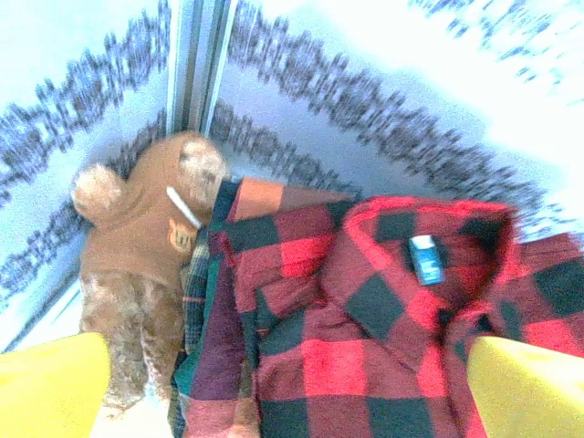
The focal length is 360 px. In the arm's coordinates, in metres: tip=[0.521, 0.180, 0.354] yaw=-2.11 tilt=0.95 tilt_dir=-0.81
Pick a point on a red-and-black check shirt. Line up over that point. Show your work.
Red-and-black check shirt: pixel (383, 310)
Spot straight below the gripper: (199, 377)
Offset right in the picture ≈ 0.099 m
Offset up in the picture ≈ 0.037 m
Picture right, in the arm's axes = (cos(yaw), sin(yaw)) = (cos(-2.11), sin(-2.11)) = (-0.513, -0.858)
Picture up, in the arm's axes = (-sin(yaw), cos(yaw)) = (0.858, -0.513)
Move = offset right * picture right + offset up * picture up = 0.099 * (-0.513, -0.858) + 0.037 * (0.858, -0.513) = (-0.019, -0.104) m
New position = tip + move = (0.521, 0.180) + (-0.019, -0.104) = (0.502, 0.076) m
Length of the move = sqrt((-0.019)^2 + (-0.104)^2) = 0.106 m
Already lined up (within 0.02 m)? 0.106 >= 0.02, so no
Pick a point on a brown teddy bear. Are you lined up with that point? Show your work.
Brown teddy bear: pixel (146, 228)
Spot straight below the gripper: (199, 377)
Offset right in the picture ≈ -0.054 m
Offset up in the picture ≈ 0.131 m
Picture right, in the arm's axes = (cos(yaw), sin(yaw)) = (cos(-2.11), sin(-2.11)) = (-0.513, -0.858)
Picture up, in the arm's axes = (-sin(yaw), cos(yaw)) = (0.858, -0.513)
Move = offset right * picture right + offset up * picture up = -0.054 * (-0.513, -0.858) + 0.131 * (0.858, -0.513) = (0.140, -0.021) m
New position = tip + move = (0.521, 0.180) + (0.140, -0.021) = (0.661, 0.159) m
Length of the move = sqrt(0.140^2 + (-0.021)^2) = 0.142 m
Lined up (within 0.02 m)? 0.142 >= 0.02, so no
